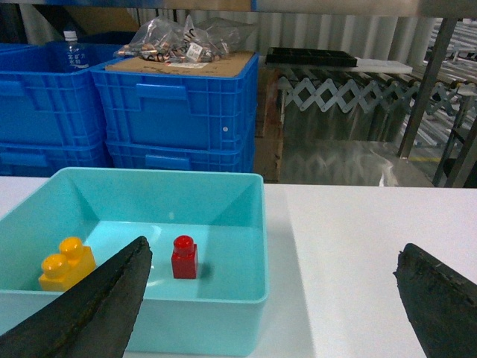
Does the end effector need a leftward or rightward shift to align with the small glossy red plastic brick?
left
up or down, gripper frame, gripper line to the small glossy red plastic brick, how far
down by 7.8 inches
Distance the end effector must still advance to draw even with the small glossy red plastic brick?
8.3 inches
